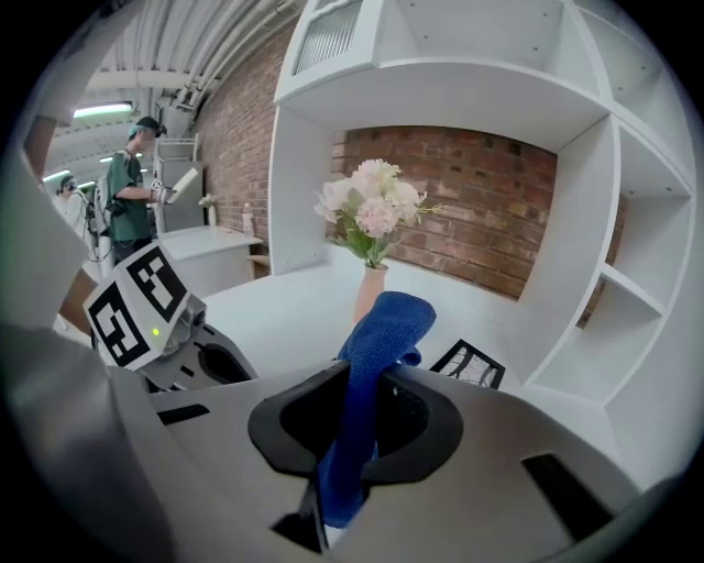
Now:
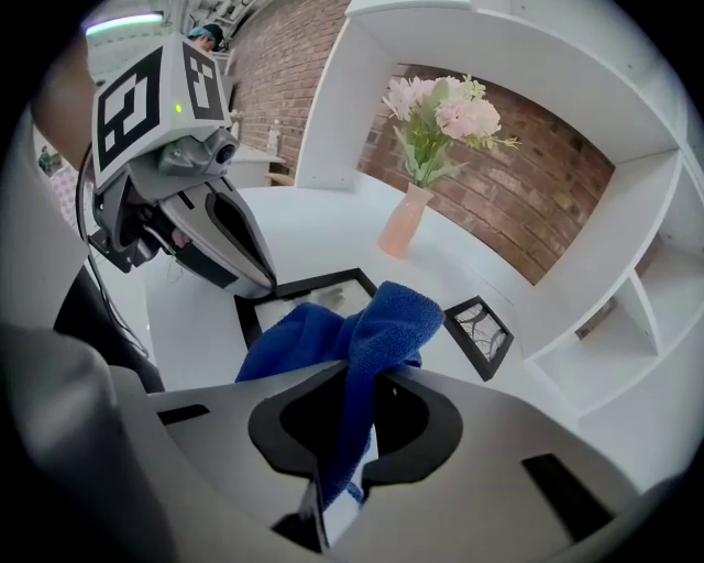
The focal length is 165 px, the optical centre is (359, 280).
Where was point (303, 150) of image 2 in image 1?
[271, 237]
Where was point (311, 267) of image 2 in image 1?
[296, 367]
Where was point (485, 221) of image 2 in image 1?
[452, 257]
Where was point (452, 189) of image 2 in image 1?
[413, 237]
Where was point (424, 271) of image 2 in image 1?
hidden
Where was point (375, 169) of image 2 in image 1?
[342, 236]
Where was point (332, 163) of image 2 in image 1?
[301, 244]
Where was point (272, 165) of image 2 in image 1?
[251, 247]
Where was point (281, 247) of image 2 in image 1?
[267, 352]
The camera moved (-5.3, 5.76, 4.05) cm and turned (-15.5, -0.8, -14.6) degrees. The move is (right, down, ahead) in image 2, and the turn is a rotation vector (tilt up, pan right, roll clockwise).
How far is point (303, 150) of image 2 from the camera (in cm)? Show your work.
Same point in image 1: (271, 237)
Lens distortion: too large to triangulate
Estimated depth ≈ 36.6 cm
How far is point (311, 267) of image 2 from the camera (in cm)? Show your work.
Same point in image 1: (296, 367)
Lens distortion: too large to triangulate
Estimated depth ≈ 21.7 cm
